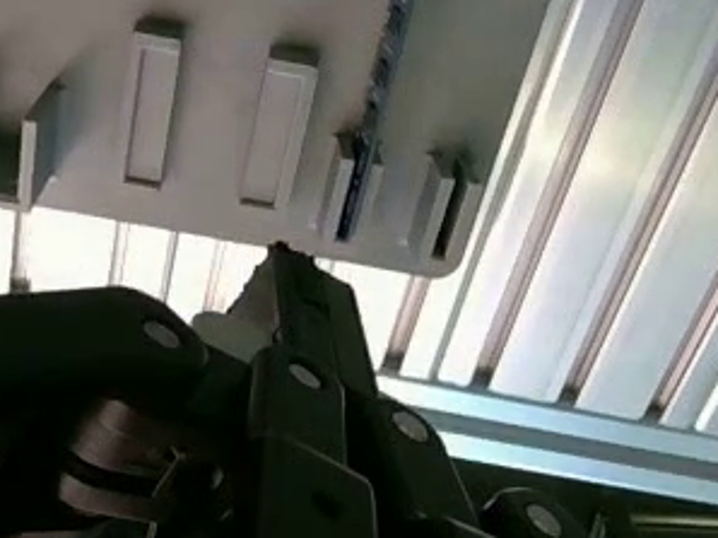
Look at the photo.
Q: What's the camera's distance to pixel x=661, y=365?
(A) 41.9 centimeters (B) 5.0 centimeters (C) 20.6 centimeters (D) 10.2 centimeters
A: A
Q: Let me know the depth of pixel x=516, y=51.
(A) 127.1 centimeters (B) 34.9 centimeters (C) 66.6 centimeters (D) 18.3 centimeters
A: B
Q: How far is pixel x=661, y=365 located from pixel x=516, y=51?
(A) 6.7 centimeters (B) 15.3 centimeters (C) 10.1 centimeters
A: B
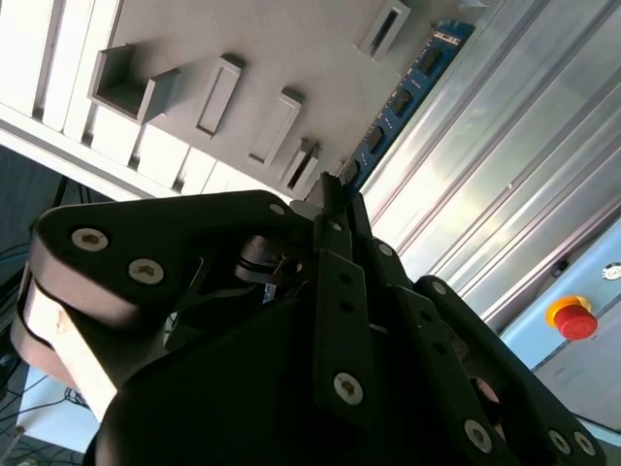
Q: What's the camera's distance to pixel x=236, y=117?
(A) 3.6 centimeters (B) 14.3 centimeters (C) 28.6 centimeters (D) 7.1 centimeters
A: C
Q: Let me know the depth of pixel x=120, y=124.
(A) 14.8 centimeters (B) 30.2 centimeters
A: B
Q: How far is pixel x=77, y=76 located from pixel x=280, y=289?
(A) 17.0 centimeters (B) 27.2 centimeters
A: B
